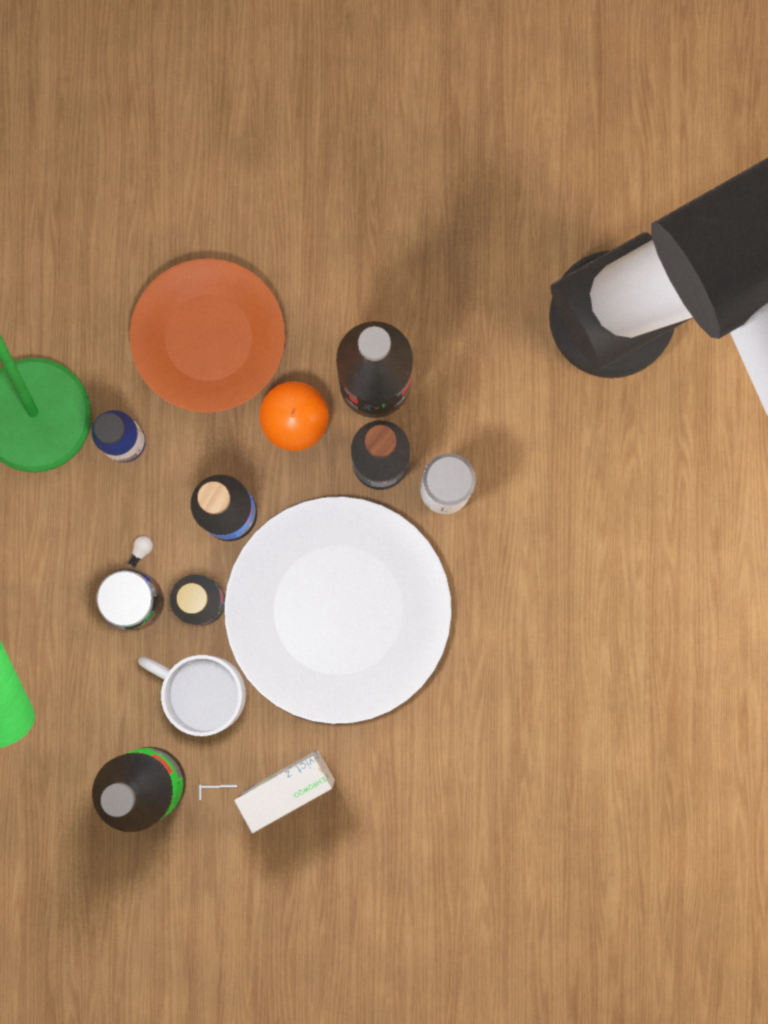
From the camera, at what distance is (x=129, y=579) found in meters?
2.262

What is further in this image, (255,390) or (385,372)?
(255,390)

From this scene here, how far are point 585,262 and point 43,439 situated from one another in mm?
605

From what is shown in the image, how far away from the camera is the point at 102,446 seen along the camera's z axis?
7.455 ft

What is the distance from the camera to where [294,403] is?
7.594 ft

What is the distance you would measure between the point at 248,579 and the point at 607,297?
503 millimetres

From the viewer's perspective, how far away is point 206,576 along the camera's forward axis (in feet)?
7.770

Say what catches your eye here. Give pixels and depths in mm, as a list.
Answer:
- bottle (380, 454): 2146 mm

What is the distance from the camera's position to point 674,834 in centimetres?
235.2

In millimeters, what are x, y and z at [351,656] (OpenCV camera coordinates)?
(-34, 153, 2359)

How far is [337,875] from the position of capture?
234.8cm

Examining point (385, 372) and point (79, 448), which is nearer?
point (385, 372)

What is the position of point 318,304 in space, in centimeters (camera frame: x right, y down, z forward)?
(-7.0, -22.3, 238.8)

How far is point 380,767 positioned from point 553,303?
524mm

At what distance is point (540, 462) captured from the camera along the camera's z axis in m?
2.378

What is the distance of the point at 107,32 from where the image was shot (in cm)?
240.8

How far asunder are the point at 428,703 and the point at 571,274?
1.564ft
